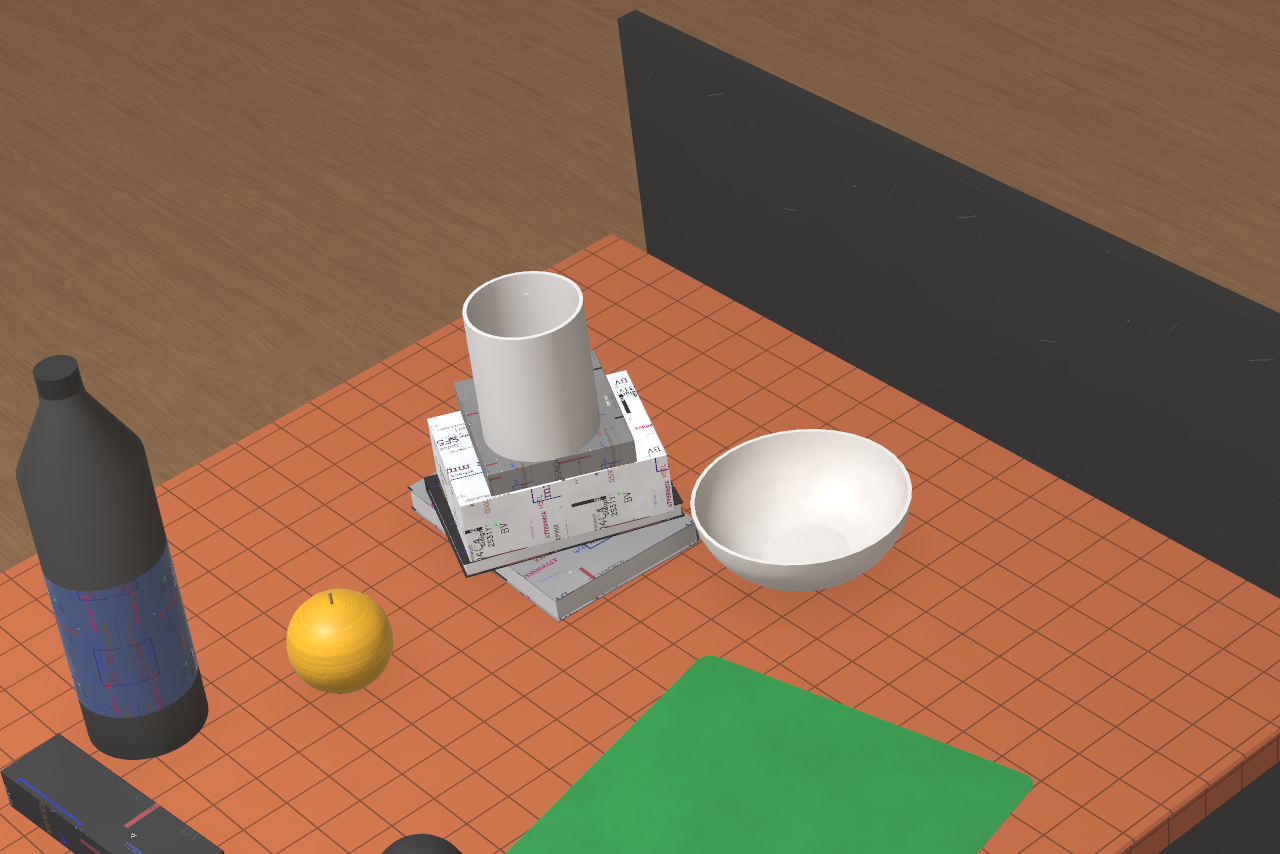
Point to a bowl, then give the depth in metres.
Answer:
[802, 508], 2.396 metres

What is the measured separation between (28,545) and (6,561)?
3.6cm

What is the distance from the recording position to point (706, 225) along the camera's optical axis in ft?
8.891

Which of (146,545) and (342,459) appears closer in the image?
(146,545)

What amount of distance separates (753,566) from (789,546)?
9.5 centimetres

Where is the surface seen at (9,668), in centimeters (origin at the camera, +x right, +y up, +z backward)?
(-46.7, -17.9, -235.7)

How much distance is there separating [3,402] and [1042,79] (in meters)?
1.524

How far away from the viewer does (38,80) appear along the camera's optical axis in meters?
4.844

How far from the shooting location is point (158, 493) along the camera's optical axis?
2.514m

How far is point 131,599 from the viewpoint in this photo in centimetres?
217.9

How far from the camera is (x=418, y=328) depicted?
4.185 m

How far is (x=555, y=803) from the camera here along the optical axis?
2.174m

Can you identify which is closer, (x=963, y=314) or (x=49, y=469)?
(x=49, y=469)

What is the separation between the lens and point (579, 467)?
232.2 centimetres

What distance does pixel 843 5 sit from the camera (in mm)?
4761

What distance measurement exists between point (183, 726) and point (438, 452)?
287mm

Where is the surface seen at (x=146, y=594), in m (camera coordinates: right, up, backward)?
(-0.339, -0.115, -2.185)

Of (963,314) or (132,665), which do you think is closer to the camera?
(132,665)
